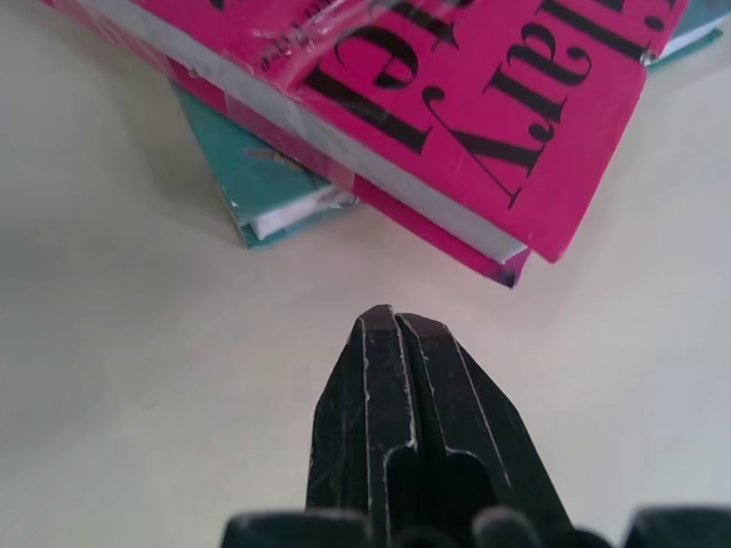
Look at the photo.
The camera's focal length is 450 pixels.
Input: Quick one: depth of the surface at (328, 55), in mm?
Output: Approx. 132 millimeters
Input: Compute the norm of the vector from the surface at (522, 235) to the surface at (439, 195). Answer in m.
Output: Approx. 0.025 meters
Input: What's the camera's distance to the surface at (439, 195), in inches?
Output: Approx. 5.0 inches
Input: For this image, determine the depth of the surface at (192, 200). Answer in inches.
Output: Approx. 6.9 inches
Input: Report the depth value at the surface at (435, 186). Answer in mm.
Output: Approx. 125 millimeters
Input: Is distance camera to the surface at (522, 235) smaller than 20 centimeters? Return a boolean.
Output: True
